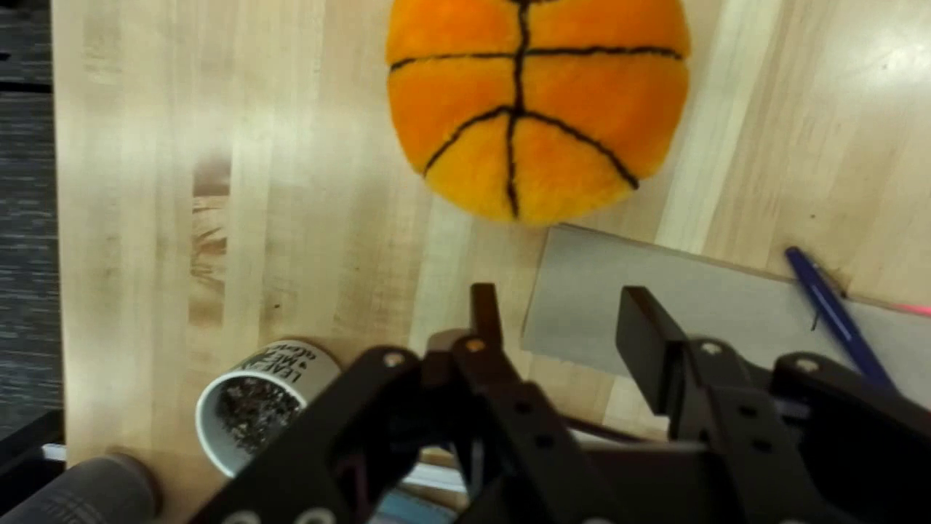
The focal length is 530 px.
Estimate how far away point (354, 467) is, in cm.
9.2
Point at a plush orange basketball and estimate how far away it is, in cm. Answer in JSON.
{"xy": [538, 84], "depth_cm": 19.8}
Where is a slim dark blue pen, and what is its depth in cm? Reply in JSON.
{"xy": [819, 292], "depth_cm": 28.0}
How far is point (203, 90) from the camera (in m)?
0.329
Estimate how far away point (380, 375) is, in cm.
11.0
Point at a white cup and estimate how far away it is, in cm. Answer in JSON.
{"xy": [289, 362], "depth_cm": 32.7}
